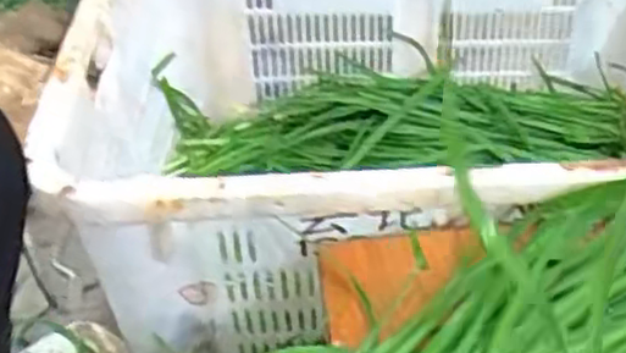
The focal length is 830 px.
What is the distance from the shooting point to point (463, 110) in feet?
3.101

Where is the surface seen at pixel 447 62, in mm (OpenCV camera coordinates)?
(168, -142, 1025)

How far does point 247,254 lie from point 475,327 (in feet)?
0.768

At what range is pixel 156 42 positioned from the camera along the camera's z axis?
3.234 feet

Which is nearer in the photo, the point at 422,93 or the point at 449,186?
the point at 449,186

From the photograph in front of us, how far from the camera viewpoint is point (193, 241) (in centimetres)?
68.1

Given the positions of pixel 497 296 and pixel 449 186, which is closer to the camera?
pixel 497 296

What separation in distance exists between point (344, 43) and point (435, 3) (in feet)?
0.409

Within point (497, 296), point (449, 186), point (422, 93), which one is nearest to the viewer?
point (497, 296)

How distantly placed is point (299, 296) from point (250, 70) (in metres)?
0.396

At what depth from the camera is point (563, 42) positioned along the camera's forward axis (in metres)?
0.963

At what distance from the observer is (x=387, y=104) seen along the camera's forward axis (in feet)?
3.112

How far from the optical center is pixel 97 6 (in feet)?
2.769

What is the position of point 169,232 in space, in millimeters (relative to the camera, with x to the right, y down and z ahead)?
(-105, 43, 658)

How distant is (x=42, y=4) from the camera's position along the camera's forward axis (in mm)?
1504

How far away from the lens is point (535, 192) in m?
0.606

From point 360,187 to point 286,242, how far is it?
98mm

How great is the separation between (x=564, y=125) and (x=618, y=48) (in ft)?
0.513

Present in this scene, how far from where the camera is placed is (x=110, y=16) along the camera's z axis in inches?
33.64

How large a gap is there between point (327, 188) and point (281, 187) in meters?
0.033

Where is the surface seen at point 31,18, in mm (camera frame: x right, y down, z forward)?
(-441, -253, 1455)

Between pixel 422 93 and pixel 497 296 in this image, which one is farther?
pixel 422 93

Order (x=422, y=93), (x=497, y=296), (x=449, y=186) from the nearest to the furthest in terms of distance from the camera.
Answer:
(x=497, y=296) → (x=449, y=186) → (x=422, y=93)
